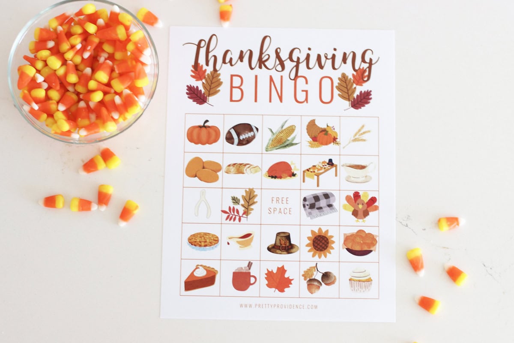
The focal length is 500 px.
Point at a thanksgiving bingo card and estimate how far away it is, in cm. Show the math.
Location: (280, 175)
Edge pixels: (278, 319), (282, 29)
Size in pixels = √((282 - 278)² + (319 - 29)²) = 290 px
True size ≈ 27.9 cm
Distance = focal length × true size / size in pixels = 500 × 27.9 / 290 = 48.1 cm
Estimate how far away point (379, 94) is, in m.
0.483
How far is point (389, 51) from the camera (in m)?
0.485
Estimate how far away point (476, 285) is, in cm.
48.1
